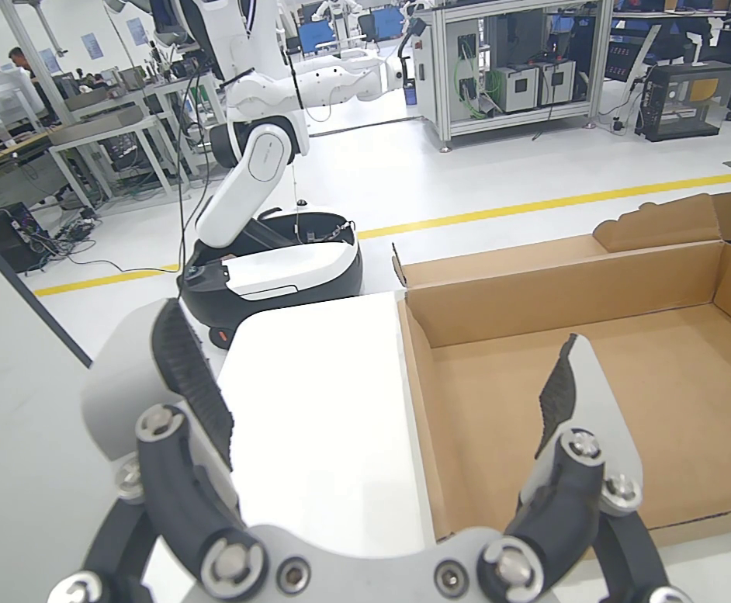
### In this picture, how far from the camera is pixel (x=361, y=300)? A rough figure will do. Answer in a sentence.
The depth of pixel (x=361, y=300) is 47 centimeters.

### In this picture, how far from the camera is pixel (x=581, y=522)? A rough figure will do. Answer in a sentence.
The depth of pixel (x=581, y=522) is 6 centimeters.

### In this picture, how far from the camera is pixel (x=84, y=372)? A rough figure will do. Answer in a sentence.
The depth of pixel (x=84, y=372) is 50 centimeters.

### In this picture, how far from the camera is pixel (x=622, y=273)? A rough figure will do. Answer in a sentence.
The depth of pixel (x=622, y=273) is 35 centimeters.

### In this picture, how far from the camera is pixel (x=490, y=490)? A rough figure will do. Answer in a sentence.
The depth of pixel (x=490, y=490) is 25 centimeters.

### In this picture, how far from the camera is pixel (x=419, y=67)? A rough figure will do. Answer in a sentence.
The depth of pixel (x=419, y=67) is 302 centimeters.

